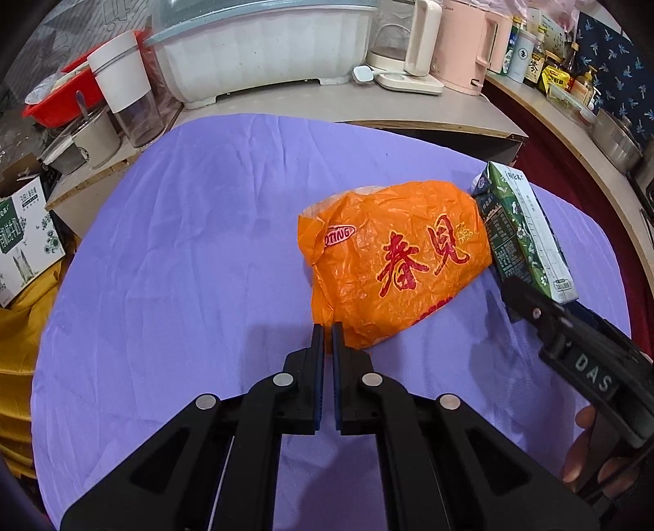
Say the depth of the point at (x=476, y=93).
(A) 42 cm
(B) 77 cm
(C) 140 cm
(A)
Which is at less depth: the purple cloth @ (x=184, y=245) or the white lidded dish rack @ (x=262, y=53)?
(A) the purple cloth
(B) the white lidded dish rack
(A)
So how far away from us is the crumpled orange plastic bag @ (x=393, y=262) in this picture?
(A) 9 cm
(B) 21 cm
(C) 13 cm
(C)
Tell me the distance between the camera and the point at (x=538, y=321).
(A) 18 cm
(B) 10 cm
(B)
